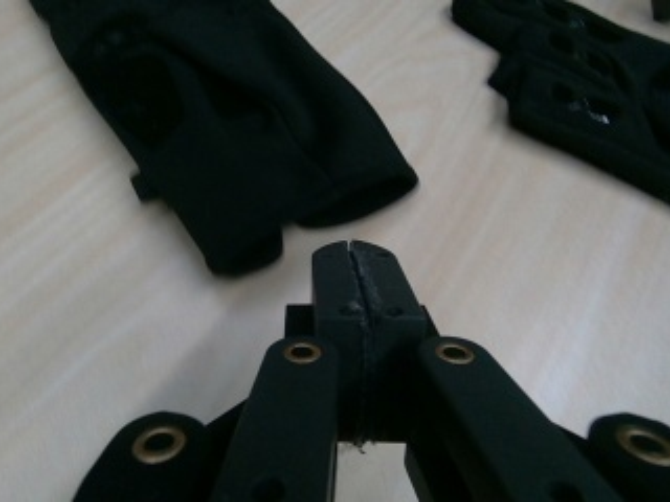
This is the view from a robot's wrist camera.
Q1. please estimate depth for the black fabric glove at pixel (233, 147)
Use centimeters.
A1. 15.3 cm

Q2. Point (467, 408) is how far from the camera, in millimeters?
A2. 61 mm

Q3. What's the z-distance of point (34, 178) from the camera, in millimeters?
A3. 159 mm

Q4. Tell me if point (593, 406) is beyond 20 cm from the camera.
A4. No

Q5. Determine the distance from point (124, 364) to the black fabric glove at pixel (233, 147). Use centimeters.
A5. 7.8 cm

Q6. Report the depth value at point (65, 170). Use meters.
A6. 0.162 m

